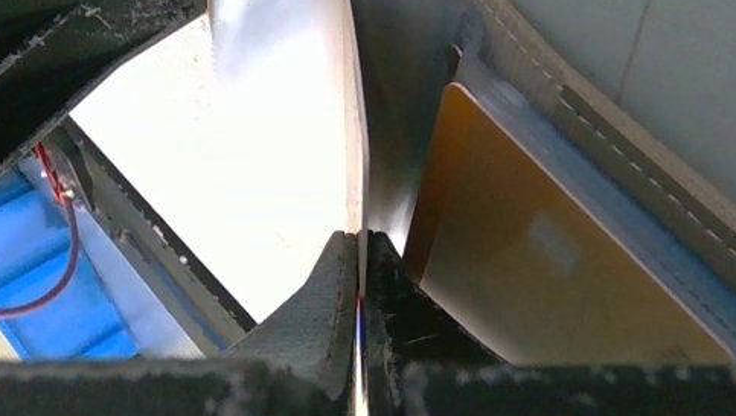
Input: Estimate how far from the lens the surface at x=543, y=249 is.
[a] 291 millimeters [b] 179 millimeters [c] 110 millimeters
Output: c
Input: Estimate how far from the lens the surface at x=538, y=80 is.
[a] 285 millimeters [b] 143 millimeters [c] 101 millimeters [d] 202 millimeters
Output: c
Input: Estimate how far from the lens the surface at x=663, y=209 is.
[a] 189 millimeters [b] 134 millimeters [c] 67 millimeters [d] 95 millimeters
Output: d
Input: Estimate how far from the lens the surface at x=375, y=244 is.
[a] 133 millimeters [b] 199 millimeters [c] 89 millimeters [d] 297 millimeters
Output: a
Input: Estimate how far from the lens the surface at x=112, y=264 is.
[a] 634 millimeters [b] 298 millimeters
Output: a
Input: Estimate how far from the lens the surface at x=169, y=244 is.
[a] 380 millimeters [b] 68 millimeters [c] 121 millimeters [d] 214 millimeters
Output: a
